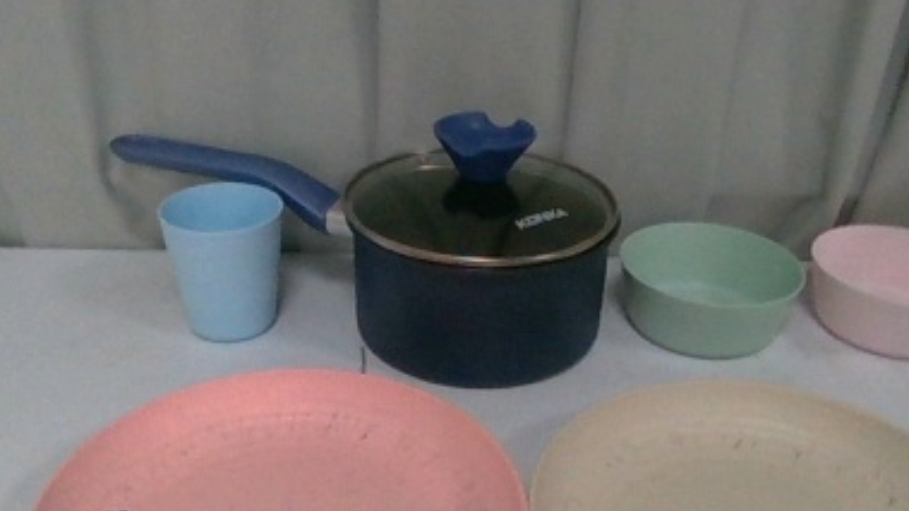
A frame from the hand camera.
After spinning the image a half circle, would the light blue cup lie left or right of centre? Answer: right
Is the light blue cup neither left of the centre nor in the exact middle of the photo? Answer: no
